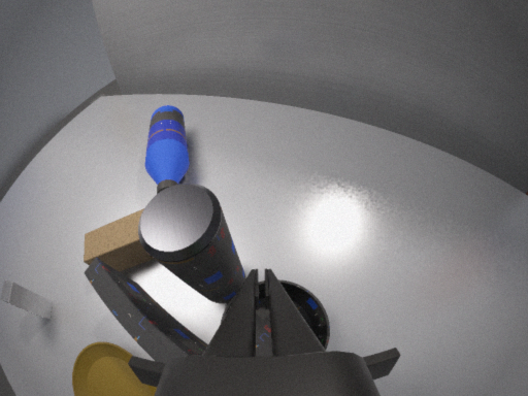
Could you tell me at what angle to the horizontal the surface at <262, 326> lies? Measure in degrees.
0°
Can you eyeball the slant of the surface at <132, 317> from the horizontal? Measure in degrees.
0°
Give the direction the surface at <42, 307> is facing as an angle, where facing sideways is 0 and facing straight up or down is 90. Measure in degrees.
0°
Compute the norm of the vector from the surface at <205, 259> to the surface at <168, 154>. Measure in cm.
20.0 centimeters
